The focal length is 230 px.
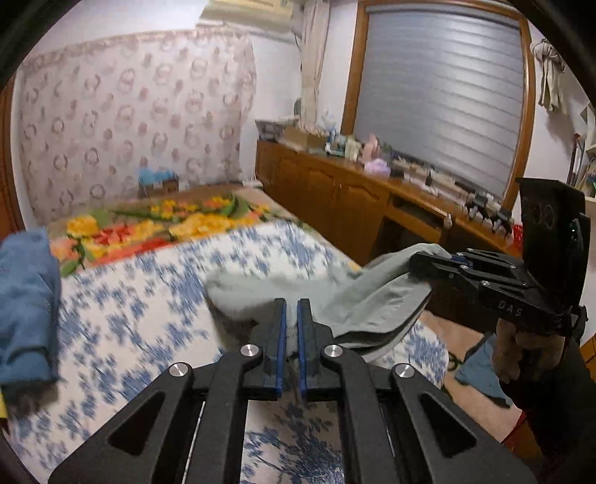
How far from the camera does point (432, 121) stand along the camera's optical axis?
4.001ft

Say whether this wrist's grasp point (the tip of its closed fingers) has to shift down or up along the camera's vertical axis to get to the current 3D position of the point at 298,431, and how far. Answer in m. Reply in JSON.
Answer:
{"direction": "down", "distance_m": 0.152}

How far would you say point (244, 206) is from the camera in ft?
4.021

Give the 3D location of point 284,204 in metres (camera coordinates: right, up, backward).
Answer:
(-0.070, 0.411, -2.017)

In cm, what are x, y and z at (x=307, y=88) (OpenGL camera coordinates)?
(13.3, 150.6, -173.2)

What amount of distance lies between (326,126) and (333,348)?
84.01 inches

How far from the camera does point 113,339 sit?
22.2 cm

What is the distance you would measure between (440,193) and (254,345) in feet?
5.348

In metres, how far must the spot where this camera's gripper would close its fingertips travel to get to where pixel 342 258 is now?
0.352

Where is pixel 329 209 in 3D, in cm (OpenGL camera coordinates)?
(26.7, 30.1, -163.9)

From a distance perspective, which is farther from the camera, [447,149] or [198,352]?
[447,149]

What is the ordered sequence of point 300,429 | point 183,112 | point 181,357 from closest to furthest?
1. point 300,429
2. point 181,357
3. point 183,112

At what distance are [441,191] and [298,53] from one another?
74.63 inches

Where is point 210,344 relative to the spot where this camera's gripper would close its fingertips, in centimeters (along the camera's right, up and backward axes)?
(-10.3, -8.3, -12.9)

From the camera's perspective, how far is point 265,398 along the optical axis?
0.064 metres

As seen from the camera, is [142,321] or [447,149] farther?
[447,149]

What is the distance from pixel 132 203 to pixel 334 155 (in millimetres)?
1506

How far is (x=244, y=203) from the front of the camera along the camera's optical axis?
49.12 inches

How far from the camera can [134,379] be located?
19.1 centimetres

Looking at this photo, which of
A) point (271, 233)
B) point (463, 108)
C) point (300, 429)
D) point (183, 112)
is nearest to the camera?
point (300, 429)

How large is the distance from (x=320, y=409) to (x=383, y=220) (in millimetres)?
1305

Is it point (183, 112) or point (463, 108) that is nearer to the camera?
point (463, 108)

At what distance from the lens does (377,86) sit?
4.671 ft

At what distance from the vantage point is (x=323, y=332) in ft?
0.299

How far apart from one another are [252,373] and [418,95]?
6.190ft

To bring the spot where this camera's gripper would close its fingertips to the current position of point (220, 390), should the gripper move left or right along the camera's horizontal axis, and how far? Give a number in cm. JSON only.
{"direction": "left", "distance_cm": 2.0}

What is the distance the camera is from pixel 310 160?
164.9cm
